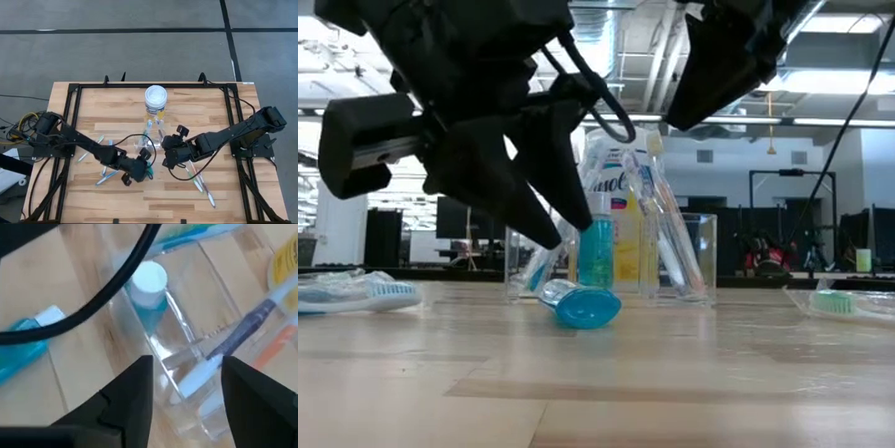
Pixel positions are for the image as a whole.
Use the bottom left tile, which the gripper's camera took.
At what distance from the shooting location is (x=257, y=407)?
0.246ft

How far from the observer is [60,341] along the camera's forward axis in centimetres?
25.6

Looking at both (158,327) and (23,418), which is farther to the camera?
(158,327)

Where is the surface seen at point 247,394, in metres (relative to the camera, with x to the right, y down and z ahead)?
(0.027, 0.016, 0.081)

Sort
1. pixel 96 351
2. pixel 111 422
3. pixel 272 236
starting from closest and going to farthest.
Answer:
1. pixel 111 422
2. pixel 96 351
3. pixel 272 236

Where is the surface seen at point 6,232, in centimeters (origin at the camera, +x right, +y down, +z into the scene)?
(-4.7, -3.4, 9.7)

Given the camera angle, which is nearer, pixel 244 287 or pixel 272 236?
pixel 244 287

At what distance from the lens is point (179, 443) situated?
0.246m

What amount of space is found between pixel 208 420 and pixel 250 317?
0.350 ft

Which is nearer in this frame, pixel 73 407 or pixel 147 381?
pixel 147 381

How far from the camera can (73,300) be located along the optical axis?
0.268 metres

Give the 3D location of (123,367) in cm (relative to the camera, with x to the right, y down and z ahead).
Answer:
(-2.2, 2.7, 25.8)

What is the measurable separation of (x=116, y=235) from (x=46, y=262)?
74 mm

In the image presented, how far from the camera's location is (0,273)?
265mm

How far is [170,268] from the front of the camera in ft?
0.964

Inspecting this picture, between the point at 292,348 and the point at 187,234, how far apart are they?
0.175m

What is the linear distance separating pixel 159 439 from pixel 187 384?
2.07 inches

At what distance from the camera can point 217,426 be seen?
255 mm

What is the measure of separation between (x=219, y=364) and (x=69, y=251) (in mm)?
177

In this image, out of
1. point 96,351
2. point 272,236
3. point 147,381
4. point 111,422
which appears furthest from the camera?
point 272,236

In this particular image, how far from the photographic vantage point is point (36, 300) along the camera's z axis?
263mm

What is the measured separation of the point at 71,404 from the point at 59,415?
0.039ft

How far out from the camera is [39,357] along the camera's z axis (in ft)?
0.818
